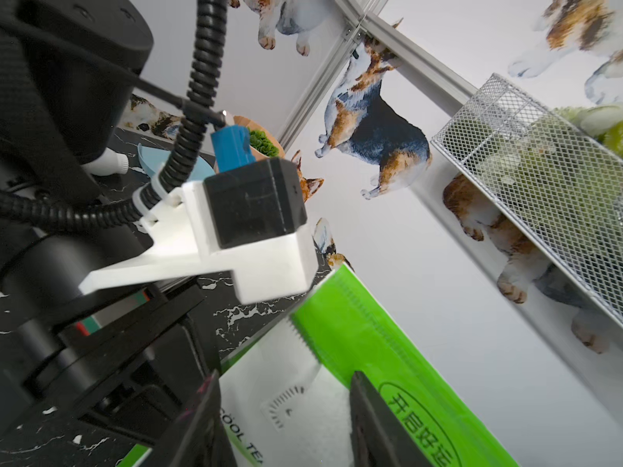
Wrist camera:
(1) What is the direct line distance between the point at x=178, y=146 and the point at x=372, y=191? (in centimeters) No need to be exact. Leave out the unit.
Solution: 57
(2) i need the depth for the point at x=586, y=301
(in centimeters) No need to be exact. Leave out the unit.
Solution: 41
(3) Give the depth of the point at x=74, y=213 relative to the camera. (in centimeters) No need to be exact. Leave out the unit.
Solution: 10
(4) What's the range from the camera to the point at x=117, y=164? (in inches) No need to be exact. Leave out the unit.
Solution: 15
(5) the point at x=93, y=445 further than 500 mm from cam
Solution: No.
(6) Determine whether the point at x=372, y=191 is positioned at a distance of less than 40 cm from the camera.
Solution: No.
